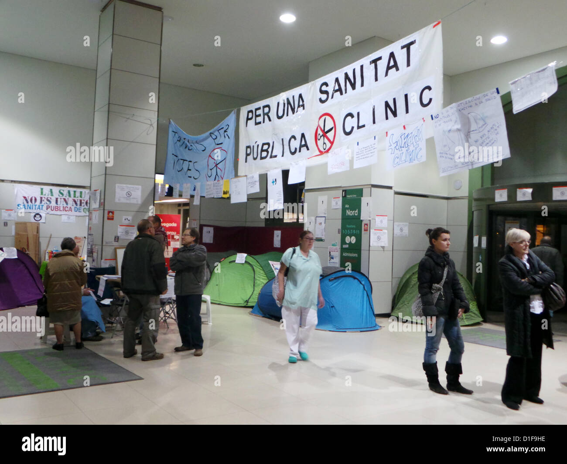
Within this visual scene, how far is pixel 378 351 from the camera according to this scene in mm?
6492

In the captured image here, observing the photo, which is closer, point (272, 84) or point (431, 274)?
point (431, 274)

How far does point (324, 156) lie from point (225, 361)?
9.10ft

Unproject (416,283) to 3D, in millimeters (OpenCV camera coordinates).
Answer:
(2432, 939, 9117)

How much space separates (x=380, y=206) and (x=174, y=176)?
152 inches

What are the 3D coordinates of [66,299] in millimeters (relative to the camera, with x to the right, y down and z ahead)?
(-2595, 807, 5961)

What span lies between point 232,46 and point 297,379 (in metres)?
7.00

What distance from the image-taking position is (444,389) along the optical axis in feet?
15.4

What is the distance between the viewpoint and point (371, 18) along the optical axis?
830 centimetres

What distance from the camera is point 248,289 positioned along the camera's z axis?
10.2 meters

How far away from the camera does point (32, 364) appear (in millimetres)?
5332

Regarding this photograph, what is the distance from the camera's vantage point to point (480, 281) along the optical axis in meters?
9.30

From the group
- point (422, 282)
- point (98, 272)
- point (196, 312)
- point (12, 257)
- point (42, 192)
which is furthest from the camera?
point (42, 192)

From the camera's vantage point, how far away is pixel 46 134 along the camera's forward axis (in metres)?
10.9

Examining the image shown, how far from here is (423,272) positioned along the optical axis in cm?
462

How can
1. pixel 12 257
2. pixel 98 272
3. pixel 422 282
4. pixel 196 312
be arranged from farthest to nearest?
1. pixel 12 257
2. pixel 98 272
3. pixel 196 312
4. pixel 422 282

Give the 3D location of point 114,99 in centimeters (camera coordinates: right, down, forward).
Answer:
(-260, -203, 769)

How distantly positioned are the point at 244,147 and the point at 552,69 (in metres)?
4.47

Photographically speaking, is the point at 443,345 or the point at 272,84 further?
the point at 272,84

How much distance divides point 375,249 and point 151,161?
13.6 ft

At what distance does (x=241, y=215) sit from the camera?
44.2 ft

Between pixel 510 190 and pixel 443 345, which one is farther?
pixel 510 190

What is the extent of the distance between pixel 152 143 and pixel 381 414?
5.72 metres
